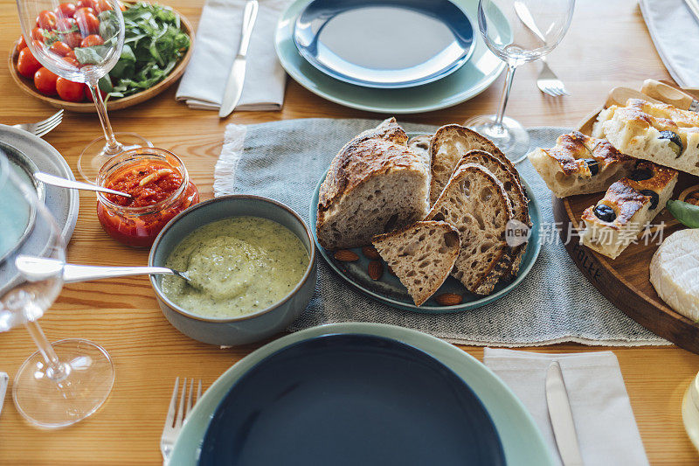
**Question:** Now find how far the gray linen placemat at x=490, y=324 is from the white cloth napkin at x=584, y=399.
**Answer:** roughly 0.098 meters

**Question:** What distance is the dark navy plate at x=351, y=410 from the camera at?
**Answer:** roughly 0.625 meters

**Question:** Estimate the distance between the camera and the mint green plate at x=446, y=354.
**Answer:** roughly 0.658 meters

